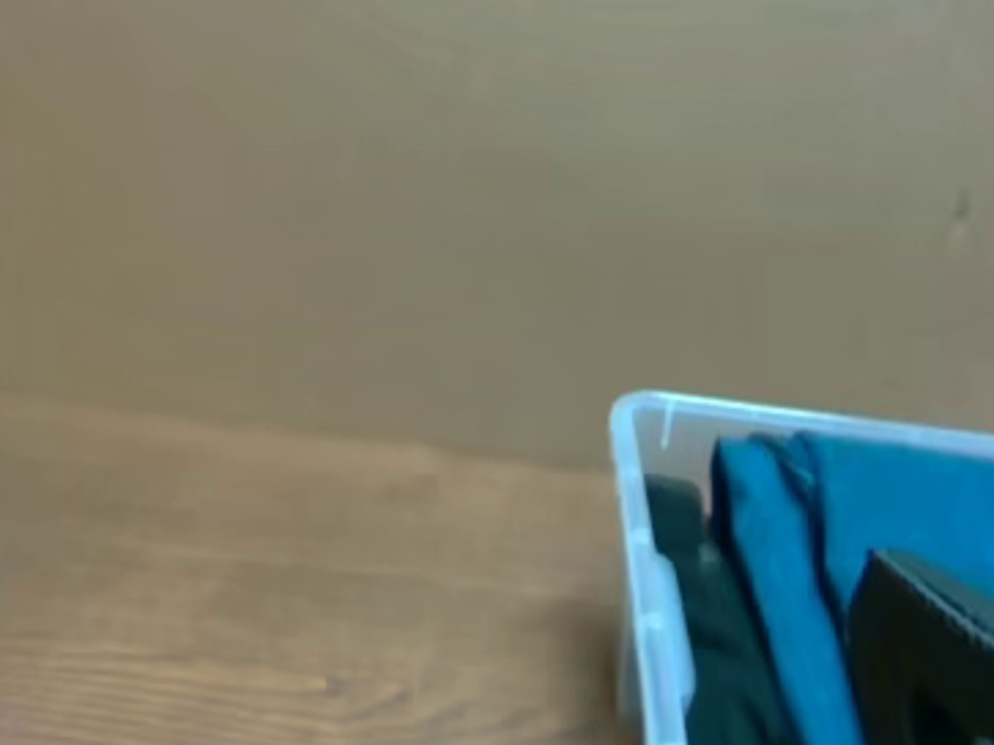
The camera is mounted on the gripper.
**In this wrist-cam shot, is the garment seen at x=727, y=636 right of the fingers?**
Yes

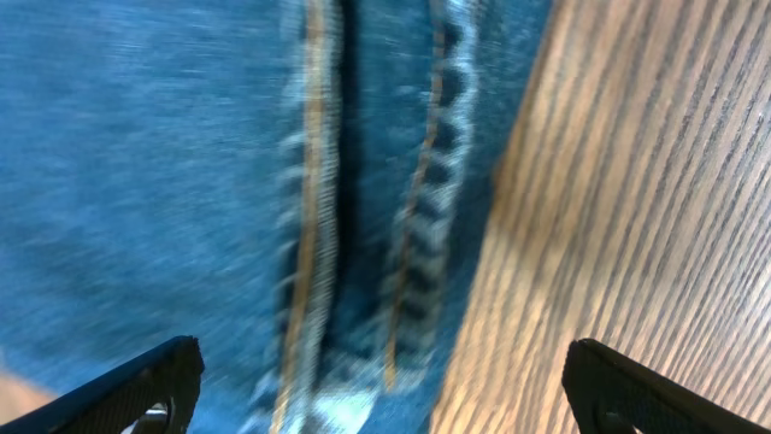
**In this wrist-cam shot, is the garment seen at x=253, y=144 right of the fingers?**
No

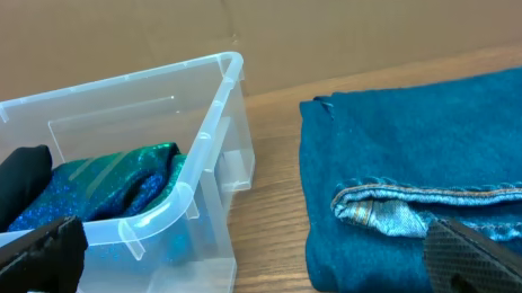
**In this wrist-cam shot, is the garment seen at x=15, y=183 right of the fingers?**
No

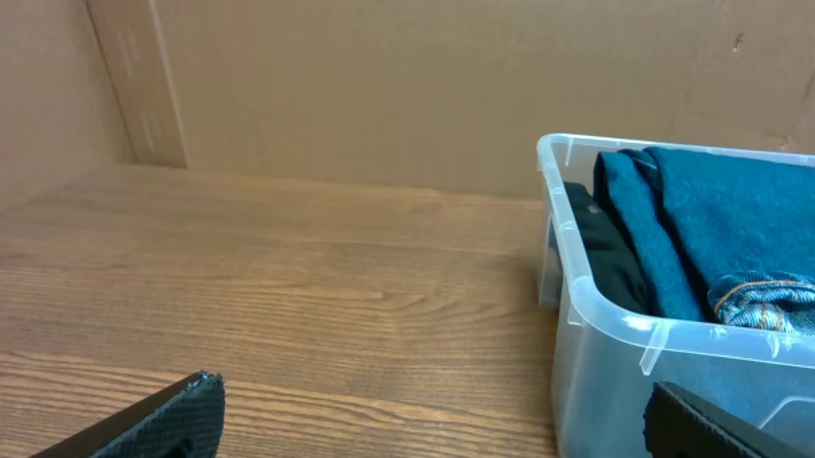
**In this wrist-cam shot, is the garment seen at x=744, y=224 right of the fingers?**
Yes

